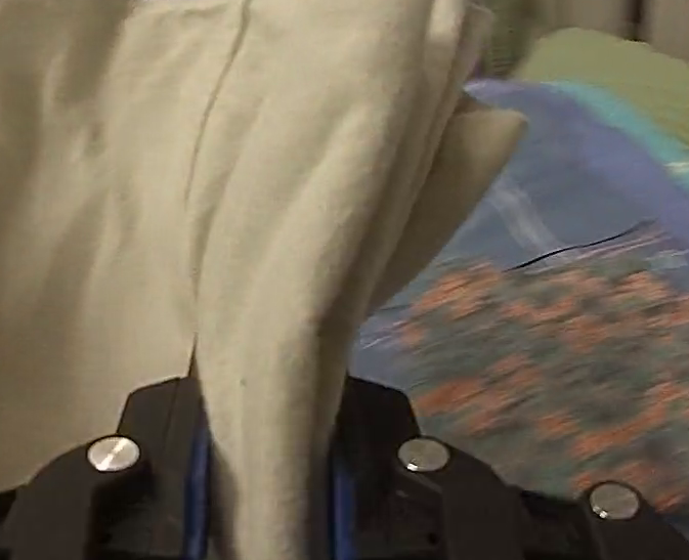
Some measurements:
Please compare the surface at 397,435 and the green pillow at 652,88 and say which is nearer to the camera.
the surface at 397,435
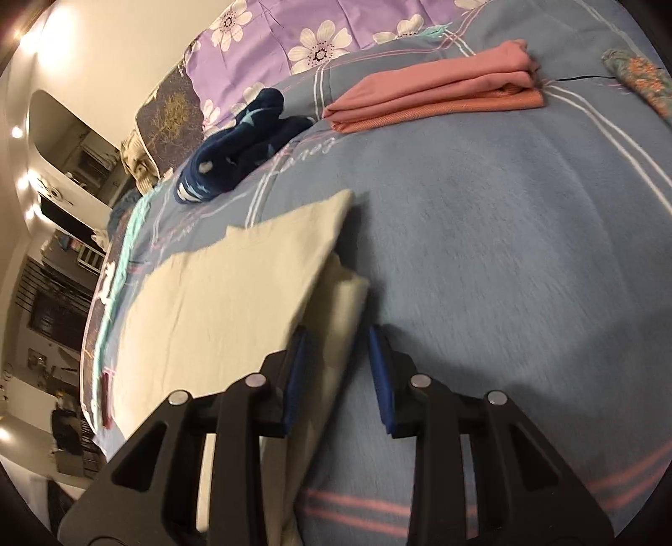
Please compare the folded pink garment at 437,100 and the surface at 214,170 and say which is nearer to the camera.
the folded pink garment at 437,100
